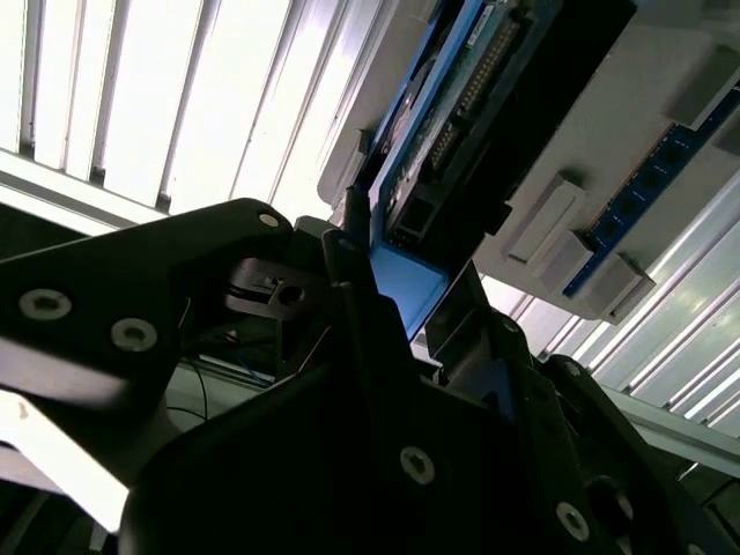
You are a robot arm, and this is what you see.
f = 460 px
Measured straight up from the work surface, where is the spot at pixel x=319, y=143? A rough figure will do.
approximately 0 millimetres
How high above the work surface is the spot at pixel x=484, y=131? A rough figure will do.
approximately 154 millimetres
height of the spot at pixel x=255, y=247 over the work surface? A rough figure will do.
approximately 168 millimetres
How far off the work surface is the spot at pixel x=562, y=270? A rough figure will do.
approximately 24 millimetres
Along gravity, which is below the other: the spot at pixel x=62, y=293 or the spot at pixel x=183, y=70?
the spot at pixel x=183, y=70
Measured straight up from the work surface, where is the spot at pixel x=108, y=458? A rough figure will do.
approximately 218 millimetres
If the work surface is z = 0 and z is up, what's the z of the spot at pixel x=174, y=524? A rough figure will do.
approximately 227 millimetres
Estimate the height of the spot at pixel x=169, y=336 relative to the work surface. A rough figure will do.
approximately 204 millimetres
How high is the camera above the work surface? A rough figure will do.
approximately 255 millimetres
